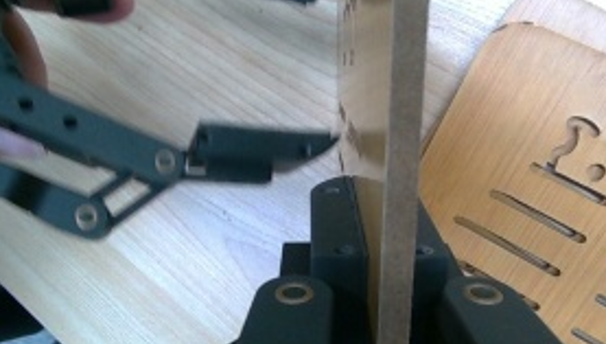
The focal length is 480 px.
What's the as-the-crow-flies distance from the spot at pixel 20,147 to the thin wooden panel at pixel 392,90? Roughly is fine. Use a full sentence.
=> A straight line from the spot at pixel 20,147 to the thin wooden panel at pixel 392,90 would be 118 mm long.
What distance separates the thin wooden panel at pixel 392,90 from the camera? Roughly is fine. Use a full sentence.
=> The distance from the camera to the thin wooden panel at pixel 392,90 is 61 mm.
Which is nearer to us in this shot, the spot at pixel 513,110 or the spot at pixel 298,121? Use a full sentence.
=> Of the spot at pixel 513,110 and the spot at pixel 298,121, the one in front from the camera's view is the spot at pixel 513,110.
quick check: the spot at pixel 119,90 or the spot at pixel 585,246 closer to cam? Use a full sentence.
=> Between the spot at pixel 119,90 and the spot at pixel 585,246, the one more in the foreground is the spot at pixel 585,246.
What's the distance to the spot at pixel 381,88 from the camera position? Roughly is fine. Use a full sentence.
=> From where the picture was taken, the spot at pixel 381,88 is about 67 mm away.
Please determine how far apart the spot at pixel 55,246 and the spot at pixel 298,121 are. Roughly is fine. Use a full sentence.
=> The Euclidean distance from the spot at pixel 55,246 to the spot at pixel 298,121 measures 173 mm.
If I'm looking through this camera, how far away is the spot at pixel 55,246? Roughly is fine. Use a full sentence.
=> The z-distance from the camera to the spot at pixel 55,246 is 281 mm.
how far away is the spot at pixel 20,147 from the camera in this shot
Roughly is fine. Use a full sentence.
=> The spot at pixel 20,147 has a depth from the camera of 137 mm.
